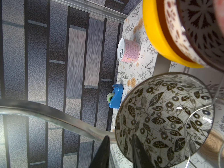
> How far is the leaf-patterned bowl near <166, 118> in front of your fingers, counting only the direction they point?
5.4 centimeters
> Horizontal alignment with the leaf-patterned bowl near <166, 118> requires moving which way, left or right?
right
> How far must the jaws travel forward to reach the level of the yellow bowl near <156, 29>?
2.9 centimeters
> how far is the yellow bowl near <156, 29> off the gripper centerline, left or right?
3.0 centimeters right
